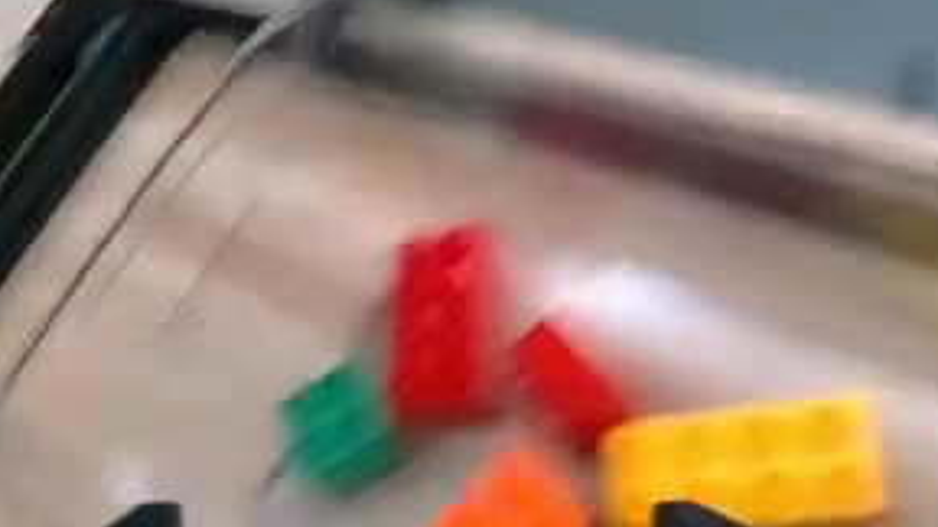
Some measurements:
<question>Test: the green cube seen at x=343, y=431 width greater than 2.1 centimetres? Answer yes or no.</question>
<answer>yes</answer>
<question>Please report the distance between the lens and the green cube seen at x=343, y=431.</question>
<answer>337 millimetres</answer>
